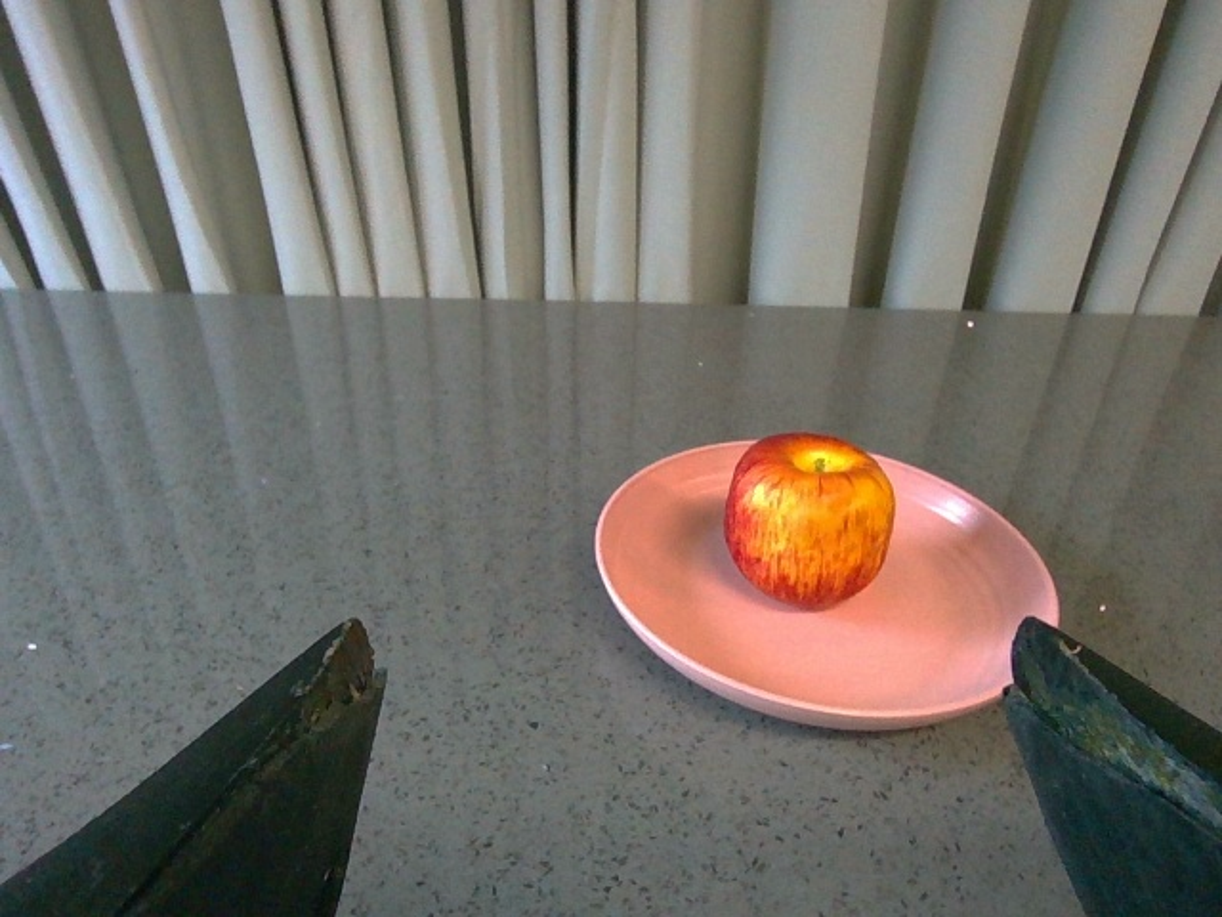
What's the apple @ (810, 520)'s width?
a) 0.129 m
b) 0.067 m
c) 0.250 m
d) 0.485 m
b) 0.067 m
Can you tell how far the apple @ (810, 520) is from the camera?
a) 0.301 m
b) 0.155 m
a) 0.301 m
The plate @ (917, 661) — depth?
a) 0.147 m
b) 0.070 m
c) 0.309 m
c) 0.309 m
